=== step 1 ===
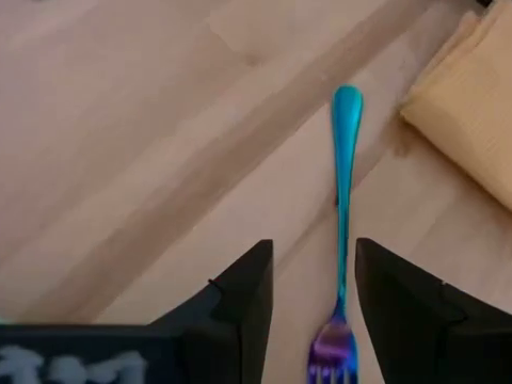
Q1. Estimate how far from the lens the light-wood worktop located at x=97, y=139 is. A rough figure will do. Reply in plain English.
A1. About 187 millimetres from the camera.

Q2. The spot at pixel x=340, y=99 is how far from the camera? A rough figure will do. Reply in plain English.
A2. Looks like 209 millimetres.

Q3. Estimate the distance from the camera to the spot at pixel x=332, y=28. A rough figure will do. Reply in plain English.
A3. Depth: 233 millimetres.

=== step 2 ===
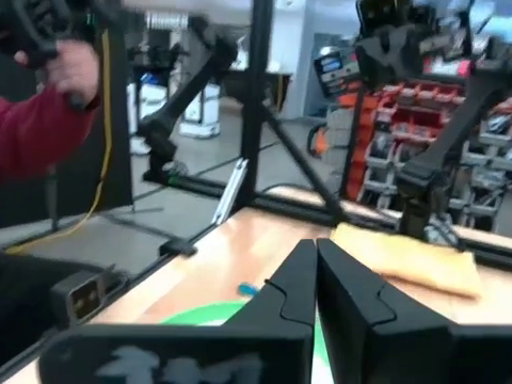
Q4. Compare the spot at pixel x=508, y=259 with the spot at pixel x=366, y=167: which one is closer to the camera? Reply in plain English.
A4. That would be the spot at pixel x=508, y=259.

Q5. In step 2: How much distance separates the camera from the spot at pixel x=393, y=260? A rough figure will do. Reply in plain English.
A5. Approximately 562 millimetres.

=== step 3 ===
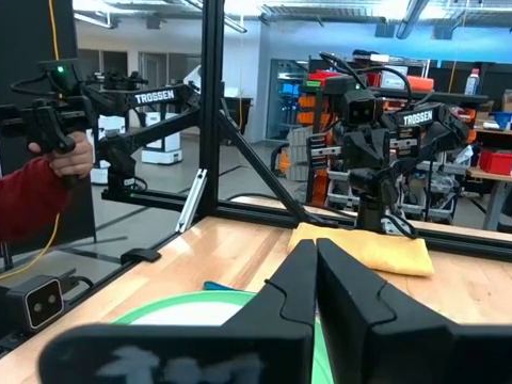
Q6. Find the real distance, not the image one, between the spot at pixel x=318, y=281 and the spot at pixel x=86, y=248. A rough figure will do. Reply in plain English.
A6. Roughly 2612 millimetres in a straight line.

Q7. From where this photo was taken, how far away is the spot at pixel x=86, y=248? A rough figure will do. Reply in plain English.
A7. 2401 millimetres or so.

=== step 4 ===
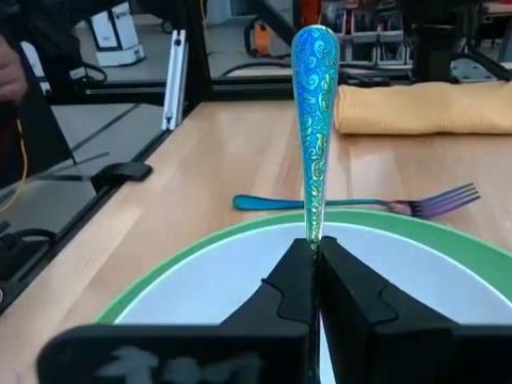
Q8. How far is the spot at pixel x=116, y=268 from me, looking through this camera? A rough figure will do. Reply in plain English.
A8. The camera is 261 millimetres from the spot at pixel x=116, y=268.

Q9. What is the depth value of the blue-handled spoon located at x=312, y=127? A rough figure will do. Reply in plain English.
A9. Looks like 112 millimetres.

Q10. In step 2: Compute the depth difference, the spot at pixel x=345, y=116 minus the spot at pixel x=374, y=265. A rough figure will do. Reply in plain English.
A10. It's 2100 millimetres farther away.

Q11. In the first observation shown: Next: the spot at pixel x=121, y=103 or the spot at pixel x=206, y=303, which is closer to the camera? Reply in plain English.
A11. the spot at pixel x=206, y=303

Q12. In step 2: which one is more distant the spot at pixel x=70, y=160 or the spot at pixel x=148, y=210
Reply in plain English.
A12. Farther: the spot at pixel x=148, y=210

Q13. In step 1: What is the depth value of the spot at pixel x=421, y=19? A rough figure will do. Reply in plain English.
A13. That's 246 millimetres.

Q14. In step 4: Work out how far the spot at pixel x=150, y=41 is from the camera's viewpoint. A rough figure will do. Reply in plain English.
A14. Somewhere near 4629 millimetres.

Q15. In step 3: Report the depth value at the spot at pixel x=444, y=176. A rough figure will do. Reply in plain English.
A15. Looks like 2026 millimetres.

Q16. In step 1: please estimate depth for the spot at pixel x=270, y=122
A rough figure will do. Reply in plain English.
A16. Somewhere near 202 millimetres.

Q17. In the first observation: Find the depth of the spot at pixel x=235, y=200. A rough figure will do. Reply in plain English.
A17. Approximately 183 millimetres.

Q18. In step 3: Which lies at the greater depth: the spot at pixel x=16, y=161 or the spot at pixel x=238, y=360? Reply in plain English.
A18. I think the spot at pixel x=16, y=161.

